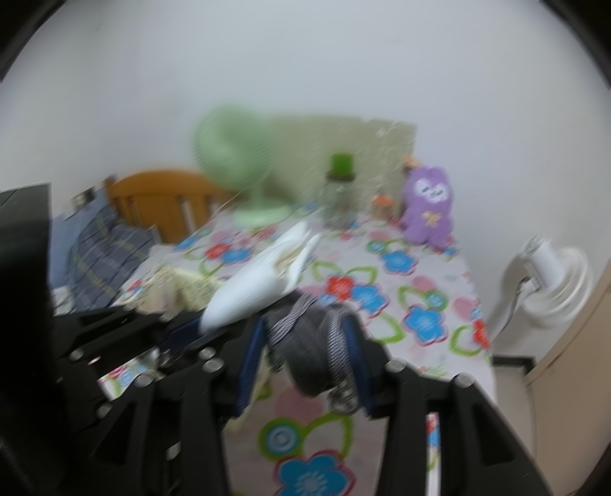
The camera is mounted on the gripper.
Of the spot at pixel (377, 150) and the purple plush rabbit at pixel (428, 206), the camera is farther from the spot at pixel (377, 150).
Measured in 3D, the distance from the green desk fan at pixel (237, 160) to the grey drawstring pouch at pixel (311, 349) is 486 millimeters.
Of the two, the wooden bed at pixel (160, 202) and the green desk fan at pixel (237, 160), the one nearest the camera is the green desk fan.
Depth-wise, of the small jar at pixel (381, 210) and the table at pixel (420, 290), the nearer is the table.
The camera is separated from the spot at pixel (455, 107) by 429 millimeters.
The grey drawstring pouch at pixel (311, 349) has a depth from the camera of 112 millimeters.
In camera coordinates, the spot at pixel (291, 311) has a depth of 123 millimeters.
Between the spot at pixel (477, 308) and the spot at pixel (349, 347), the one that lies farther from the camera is the spot at pixel (477, 308).
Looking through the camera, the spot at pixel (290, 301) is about 131 millimeters away.
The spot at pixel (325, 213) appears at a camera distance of 587 millimeters.
